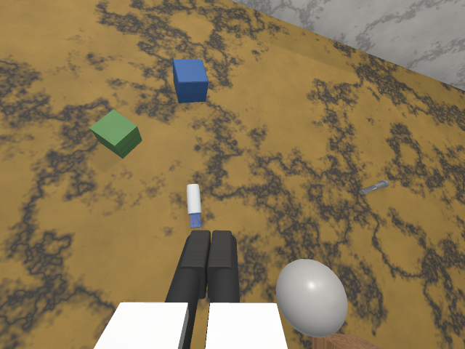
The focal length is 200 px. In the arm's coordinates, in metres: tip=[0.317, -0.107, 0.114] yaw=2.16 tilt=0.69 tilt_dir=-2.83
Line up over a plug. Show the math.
Plug: pixel (194, 205)
Where the gripper would land if it went straight down: (195, 246)
Gap right in the picture ≈ -0.006 m
Gap up in the picture ≈ 0.043 m
Picture right, in the arm's axes = (cos(yaw), sin(yaw)) = (cos(2.16), sin(2.16)) = (-0.556, 0.831)
Picture up, in the arm's axes = (-sin(yaw), cos(yaw)) = (-0.831, -0.556)
Move = gap right * picture right + gap up * picture up = -0.006 * (-0.556, 0.831) + 0.043 * (-0.831, -0.556) = (-0.032, -0.029) m
Target = tip + move = (0.317, -0.107) + (-0.032, -0.029) = (0.285, -0.136) m
Length of the move = sqrt((-0.032)^2 + (-0.029)^2) = 0.043 m
Lined up already (within 0.02 m)? 0.043 >= 0.02, so no
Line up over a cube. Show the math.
Cube: pixel (117, 133)
Where the gripper would land if it went straight down: (195, 246)
Gap right in the picture ≈ -0.093 m
Gap up in the picture ≈ 0.110 m
Picture right, in the arm's axes = (cos(yaw), sin(yaw)) = (cos(2.16), sin(2.16)) = (-0.556, 0.831)
Picture up, in the arm's axes = (-sin(yaw), cos(yaw)) = (-0.831, -0.556)
Move = gap right * picture right + gap up * picture up = -0.093 * (-0.556, 0.831) + 0.110 * (-0.831, -0.556) = (-0.040, -0.138) m
Target = tip + move = (0.317, -0.107) + (-0.040, -0.138) = (0.277, -0.245) m
Length of the move = sqrt((-0.040)^2 + (-0.138)^2) = 0.144 m
Lined up already (within 0.02 m)? 0.144 >= 0.02, so no
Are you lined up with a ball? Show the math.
Ball: pixel (312, 298)
Where the gripper would land if it went straight down: (195, 246)
Gap right in the picture ≈ 0.098 m
Gap up in the picture ≈ -0.042 m
Picture right, in the arm's axes = (cos(yaw), sin(yaw)) = (cos(2.16), sin(2.16)) = (-0.556, 0.831)
Picture up, in the arm's axes = (-sin(yaw), cos(yaw)) = (-0.831, -0.556)
Move = gap right * picture right + gap up * picture up = 0.098 * (-0.556, 0.831) + (-0.042) * (-0.831, -0.556) = (-0.020, 0.105) m
Target = tip + move = (0.317, -0.107) + (-0.020, 0.105) = (0.297, -0.002) m
Length of the move = sqrt((-0.020)^2 + 0.105^2) = 0.107 m
Lined up (within 0.02 m)? 0.107 >= 0.02, so no
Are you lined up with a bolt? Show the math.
Bolt: pixel (375, 187)
Where the gripper would land if it went straight down: (195, 246)
Gap right in the picture ≈ 0.264 m
Gap up in the picture ≈ 0.089 m
Picture right, in the arm's axes = (cos(yaw), sin(yaw)) = (cos(2.16), sin(2.16)) = (-0.556, 0.831)
Picture up, in the arm's axes = (-sin(yaw), cos(yaw)) = (-0.831, -0.556)
Move = gap right * picture right + gap up * picture up = 0.264 * (-0.556, 0.831) + 0.089 * (-0.831, -0.556) = (-0.221, 0.170) m
Target = tip + move = (0.317, -0.107) + (-0.221, 0.170) = (0.096, 0.063) m
Length of the move = sqrt((-0.221)^2 + 0.170^2) = 0.279 m
Lined up (within 0.02 m)? 0.279 >= 0.02, so no
